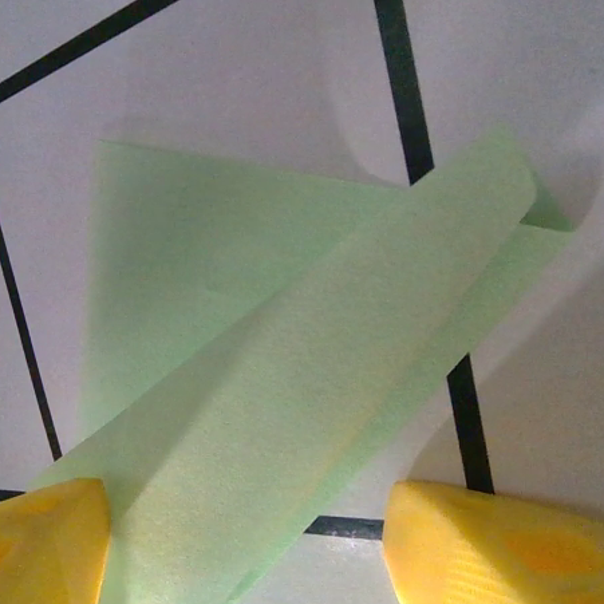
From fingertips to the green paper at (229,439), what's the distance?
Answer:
1cm
